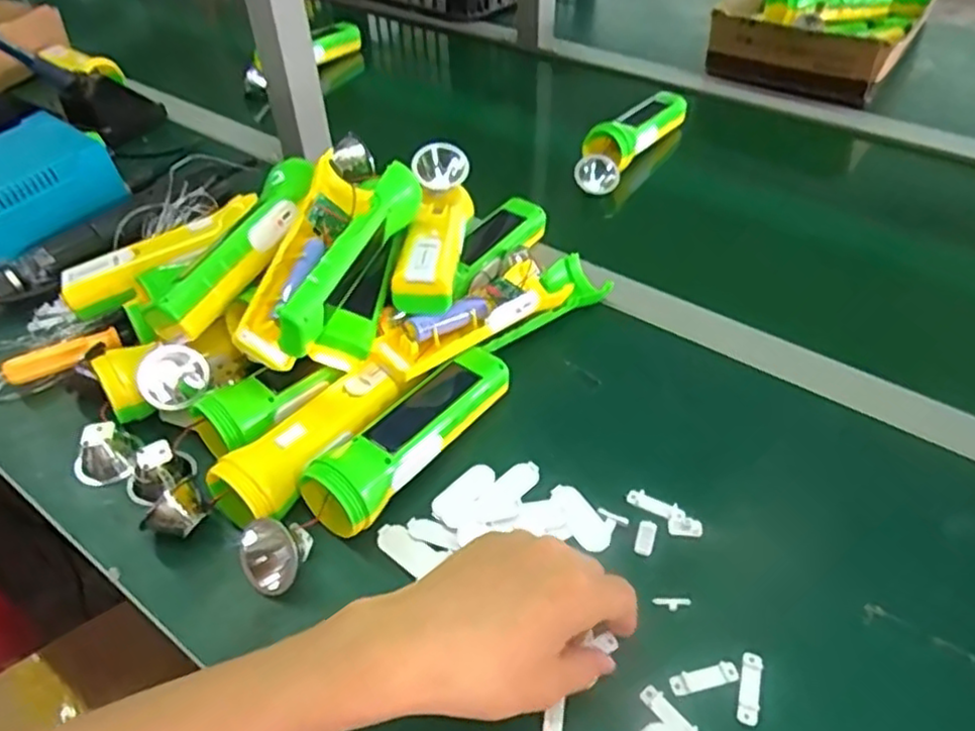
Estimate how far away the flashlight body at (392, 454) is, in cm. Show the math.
Edges: (319, 523), (491, 353)
True span ≈ 16.0 cm
Span in pixels = sqrt((491 - 319)^2 + (523 - 353)^2) = 242 px
Focal length ≈ 710 px
Distance = focal length * true span / span in pixels = 710 * 16.0 / 242 = 46.9 cm
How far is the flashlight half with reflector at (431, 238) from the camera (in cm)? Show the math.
Edges: (450, 143), (420, 314)
True span ≈ 12.9 cm
Span in pixels = sqrt((450 - 420)^2 + (314 - 143)^2) = 174 px
Distance = focal length * true span / span in pixels = 710 * 12.9 / 174 = 52.6 cm
